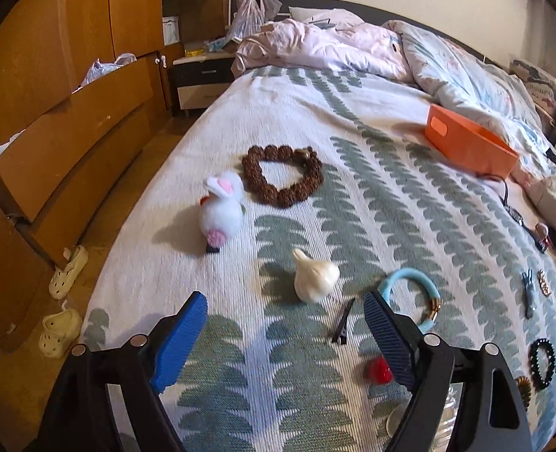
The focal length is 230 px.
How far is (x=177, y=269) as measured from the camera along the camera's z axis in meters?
0.177

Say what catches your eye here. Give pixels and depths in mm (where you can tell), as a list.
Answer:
- wooden wardrobe [53,98]
- cream garlic-shaped charm [315,278]: 145 mm
- bedspread [393,219]: 227 mm
- white plush rabbit [221,208]: 164 mm

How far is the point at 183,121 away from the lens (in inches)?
53.65

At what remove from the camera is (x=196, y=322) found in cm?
9.9

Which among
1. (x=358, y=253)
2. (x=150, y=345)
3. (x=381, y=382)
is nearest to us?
(x=150, y=345)

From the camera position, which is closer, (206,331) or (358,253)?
(206,331)

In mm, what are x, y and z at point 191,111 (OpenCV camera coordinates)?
(-604, -797, 1412)

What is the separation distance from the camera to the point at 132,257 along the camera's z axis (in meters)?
0.193

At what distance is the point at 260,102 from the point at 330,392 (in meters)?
0.474

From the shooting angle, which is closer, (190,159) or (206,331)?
(206,331)

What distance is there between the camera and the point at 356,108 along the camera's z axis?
0.455 m

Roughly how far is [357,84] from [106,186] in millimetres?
999

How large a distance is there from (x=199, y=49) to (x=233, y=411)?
5.929ft

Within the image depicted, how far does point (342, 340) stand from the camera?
14.3cm

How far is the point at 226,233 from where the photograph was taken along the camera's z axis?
17.0cm

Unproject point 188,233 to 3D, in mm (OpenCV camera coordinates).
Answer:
(-82, 7, 202)

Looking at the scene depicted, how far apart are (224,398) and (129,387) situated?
9.0 centimetres

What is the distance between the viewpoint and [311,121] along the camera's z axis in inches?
14.71
